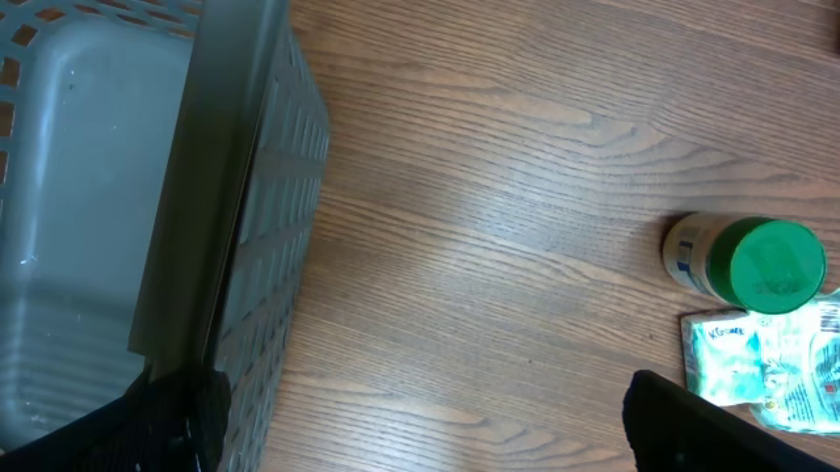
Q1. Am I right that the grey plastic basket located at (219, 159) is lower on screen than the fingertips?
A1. No.

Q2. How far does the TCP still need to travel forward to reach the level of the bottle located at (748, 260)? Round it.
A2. Estimated 18 cm.

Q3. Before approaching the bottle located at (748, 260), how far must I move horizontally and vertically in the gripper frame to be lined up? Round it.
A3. Move 22 cm right and 7 cm down.

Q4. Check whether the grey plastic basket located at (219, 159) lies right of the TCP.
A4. No.

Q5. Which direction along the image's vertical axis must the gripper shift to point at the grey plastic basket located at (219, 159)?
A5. Up, toward the grey plastic basket located at (219, 159).

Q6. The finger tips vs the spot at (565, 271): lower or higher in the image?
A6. The finger tips are lower in the image.

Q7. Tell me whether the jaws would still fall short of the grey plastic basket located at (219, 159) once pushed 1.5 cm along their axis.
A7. Yes.

